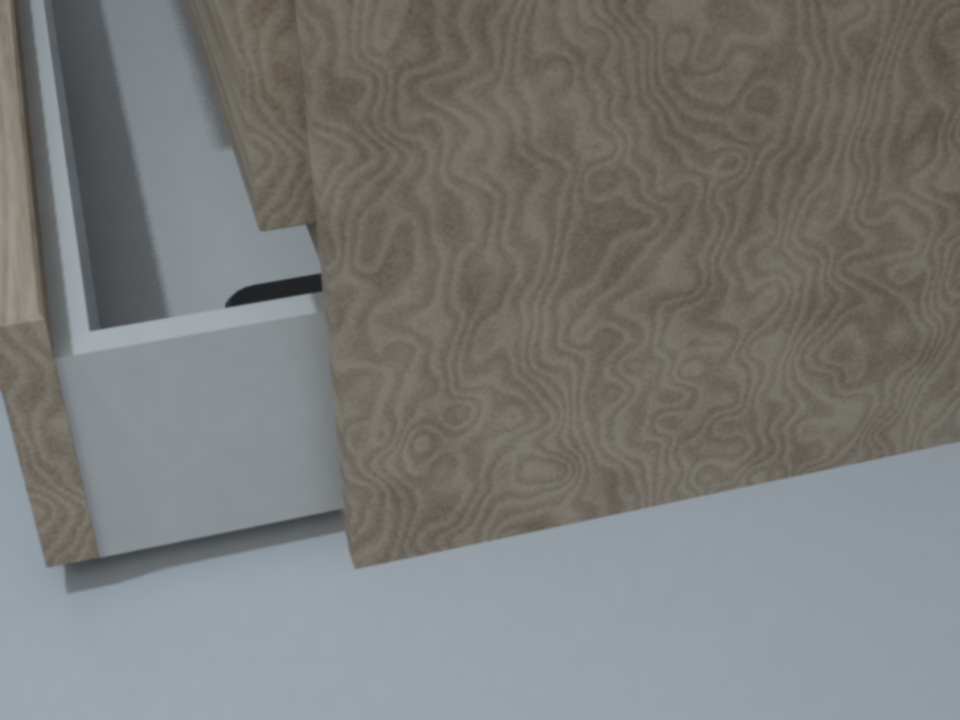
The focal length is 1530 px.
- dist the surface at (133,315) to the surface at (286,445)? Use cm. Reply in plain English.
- The surface at (133,315) and the surface at (286,445) sit about 10.2 cm from each other.
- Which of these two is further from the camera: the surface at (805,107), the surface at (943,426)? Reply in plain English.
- Between the surface at (805,107) and the surface at (943,426), the greater distance from the camera belongs to the surface at (943,426).
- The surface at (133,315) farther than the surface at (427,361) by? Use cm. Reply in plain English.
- The difference in camera distance, the surface at (133,315) minus the surface at (427,361), is 10.0 cm.
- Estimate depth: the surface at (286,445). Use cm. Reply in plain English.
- From the look of it, the surface at (286,445) is 35.7 cm from the camera.
